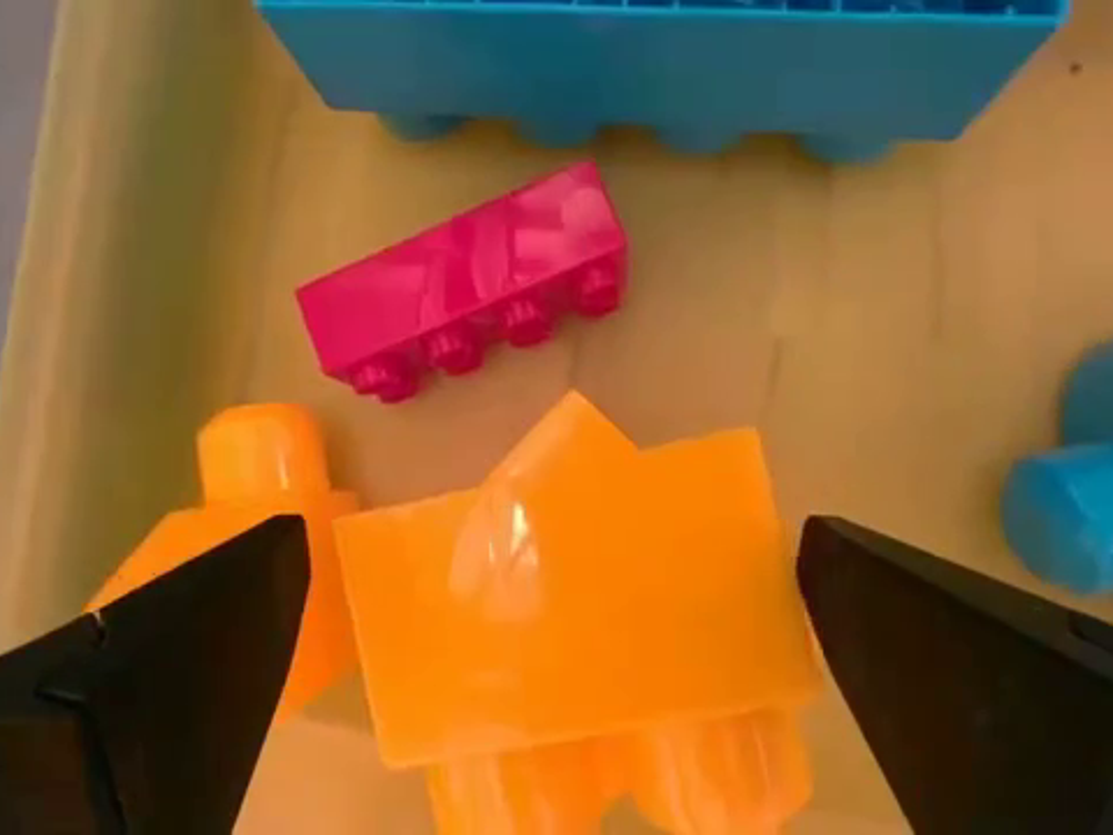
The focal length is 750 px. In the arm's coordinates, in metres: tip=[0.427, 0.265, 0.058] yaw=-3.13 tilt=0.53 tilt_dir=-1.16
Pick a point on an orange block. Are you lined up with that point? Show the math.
Orange block: pixel (557, 578)
Going straight down, the gripper lands at: (563, 555)
Offset right in the image ~ -0.001 m
Offset up in the image ~ -0.003 m
Image right, in the arm's axes = (cos(yaw), sin(yaw)) = (cos(-3.13), sin(-3.13)) = (-1.000, -0.012)
Image up, in the arm's axes = (-sin(yaw), cos(yaw)) = (0.012, -1.000)
Move = offset right * image right + offset up * image up = -0.001 * (-1.000, -0.012) + (-0.003) * (0.012, -1.000) = (0.001, 0.003) m
Target = tip + move = (0.427, 0.265) + (0.001, 0.003) = (0.428, 0.268) m
Distance to move = sqrt(0.001**2 + 0.003**2) = 0.003 m
Lined up (within 0.02 m)? 0.003 < 0.02, so yes
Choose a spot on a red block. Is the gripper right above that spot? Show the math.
Red block: pixel (469, 277)
Going straight down, the gripper lands at: (563, 555)
Offset right in the image ~ -0.020 m
Offset up in the image ~ 0.051 m
Image right, in the arm's axes = (cos(yaw), sin(yaw)) = (cos(-3.13), sin(-3.13)) = (-1.000, -0.012)
Image up, in the arm's axes = (-sin(yaw), cos(yaw)) = (0.012, -1.000)
Move = offset right * image right + offset up * image up = -0.020 * (-1.000, -0.012) + 0.051 * (0.012, -1.000) = (0.021, -0.051) m
Target = tip + move = (0.427, 0.265) + (0.021, -0.051) = (0.448, 0.214) m
Distance to move = sqrt(0.021**2 + (-0.051)**2) = 0.055 m
Lined up (within 0.02 m)? 0.055 >= 0.02, so no
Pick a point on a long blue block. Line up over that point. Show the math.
Long blue block: pixel (650, 56)
Going straight down, the gripper lands at: (563, 555)
Offset right in the image ~ 0.014 m
Offset up in the image ~ 0.084 m
Image right, in the arm's axes = (cos(yaw), sin(yaw)) = (cos(-3.13), sin(-3.13)) = (-1.000, -0.012)
Image up, in the arm's axes = (-sin(yaw), cos(yaw)) = (0.012, -1.000)
Move = offset right * image right + offset up * image up = 0.014 * (-1.000, -0.012) + 0.084 * (0.012, -1.000) = (-0.013, -0.084) m
Target = tip + move = (0.427, 0.265) + (-0.013, -0.084) = (0.414, 0.181) m
Distance to move = sqrt((-0.013)**2 + (-0.084)**2) = 0.085 m
Lined up before the move (within 0.02 m)? 0.085 >= 0.02, so no
